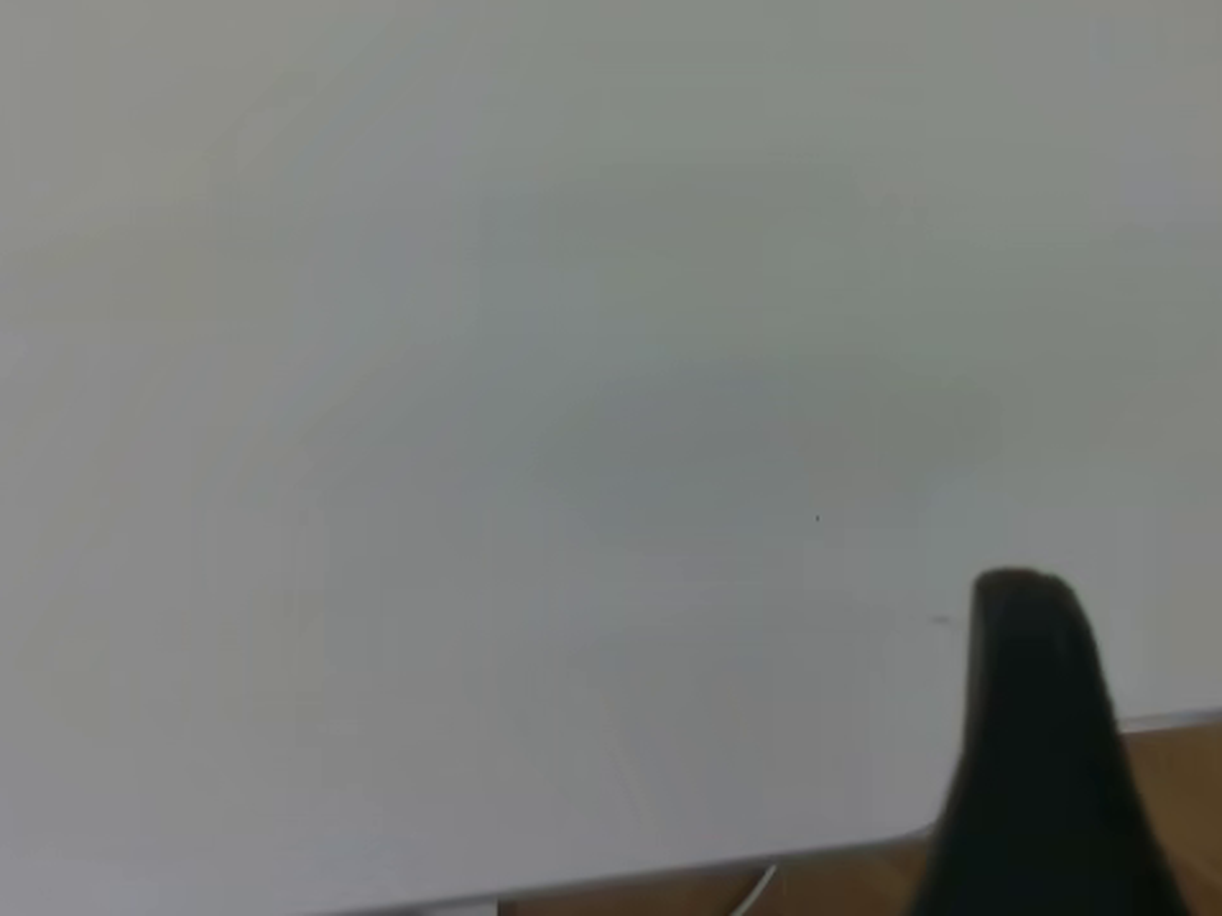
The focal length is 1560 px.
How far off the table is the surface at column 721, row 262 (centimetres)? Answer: 0.0 cm
